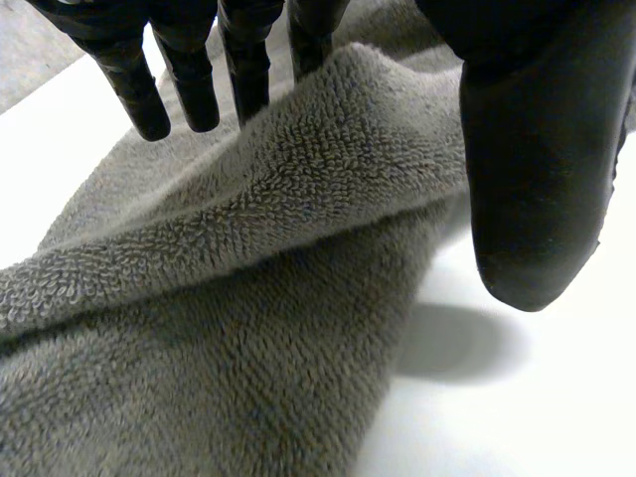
In this picture, how far from the camera is the towel at (x=248, y=329)? Answer: About 5.0 inches
is the spot at pixel (x=550, y=73) nearer to camera compared to the spot at pixel (x=584, y=373)
(Y/N) Answer: Y
depth of the spot at pixel (x=144, y=128) Answer: About 5.9 inches
Please report the distance between the lens and the spot at pixel (x=365, y=394). Answer: About 4.4 inches
